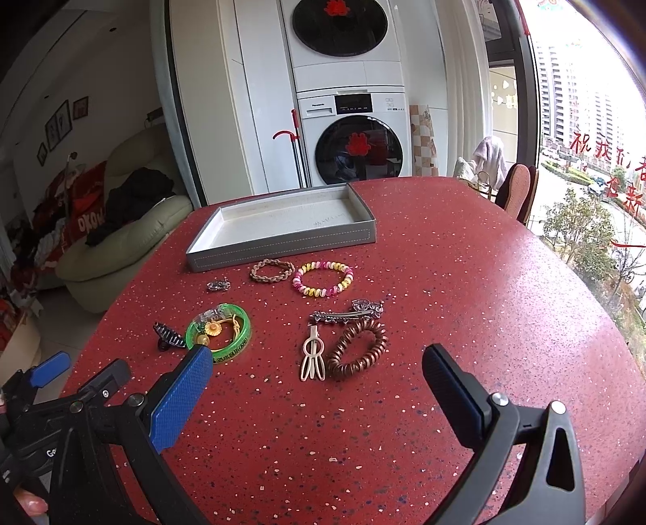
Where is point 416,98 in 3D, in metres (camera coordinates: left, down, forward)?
(-0.604, -1.071, 1.131)

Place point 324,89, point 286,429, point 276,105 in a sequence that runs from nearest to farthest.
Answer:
1. point 286,429
2. point 324,89
3. point 276,105

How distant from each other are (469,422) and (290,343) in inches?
7.47

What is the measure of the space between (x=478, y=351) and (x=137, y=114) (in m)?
2.624

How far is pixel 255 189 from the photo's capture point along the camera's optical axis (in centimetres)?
117.6

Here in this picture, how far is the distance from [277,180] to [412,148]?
32.96 inches

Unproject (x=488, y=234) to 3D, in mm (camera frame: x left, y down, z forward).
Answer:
(-287, -69, 340)

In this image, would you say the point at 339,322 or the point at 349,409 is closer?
the point at 349,409

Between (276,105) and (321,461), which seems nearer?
(321,461)

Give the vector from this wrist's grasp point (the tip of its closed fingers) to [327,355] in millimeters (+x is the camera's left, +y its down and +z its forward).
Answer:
(-9, 35, 87)

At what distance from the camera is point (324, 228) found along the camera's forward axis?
33.9 centimetres

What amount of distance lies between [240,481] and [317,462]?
0.060m

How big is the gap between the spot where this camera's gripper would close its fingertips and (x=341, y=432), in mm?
85

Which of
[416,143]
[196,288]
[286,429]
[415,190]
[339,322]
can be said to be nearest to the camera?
[286,429]

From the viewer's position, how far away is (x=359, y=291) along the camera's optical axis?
27.9cm

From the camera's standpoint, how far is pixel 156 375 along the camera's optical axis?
0.211m

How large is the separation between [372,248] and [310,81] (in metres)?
1.190

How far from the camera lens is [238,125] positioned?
93.8 cm

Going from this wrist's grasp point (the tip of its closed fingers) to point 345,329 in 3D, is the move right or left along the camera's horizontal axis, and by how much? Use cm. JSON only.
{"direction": "right", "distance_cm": 2.5}

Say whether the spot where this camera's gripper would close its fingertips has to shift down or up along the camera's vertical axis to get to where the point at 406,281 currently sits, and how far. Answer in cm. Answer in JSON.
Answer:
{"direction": "up", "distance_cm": 3.0}

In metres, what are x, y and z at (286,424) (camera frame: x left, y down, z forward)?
(0.024, 0.114, 0.167)

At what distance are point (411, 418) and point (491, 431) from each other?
0.124m

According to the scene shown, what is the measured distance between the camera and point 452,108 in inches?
36.56

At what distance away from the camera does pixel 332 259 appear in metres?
0.340

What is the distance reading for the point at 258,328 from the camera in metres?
0.255

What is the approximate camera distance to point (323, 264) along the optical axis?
0.320 metres

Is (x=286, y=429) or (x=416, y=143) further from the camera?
(x=416, y=143)
